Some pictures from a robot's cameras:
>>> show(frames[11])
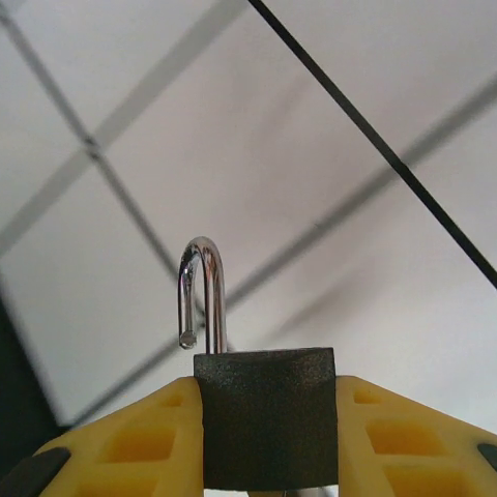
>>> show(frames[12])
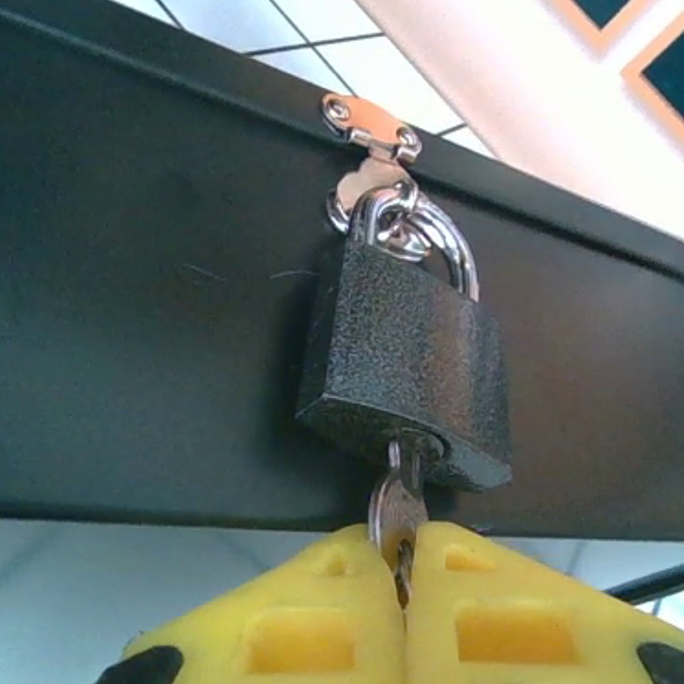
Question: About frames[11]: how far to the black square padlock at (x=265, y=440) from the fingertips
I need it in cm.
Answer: 1.2cm.

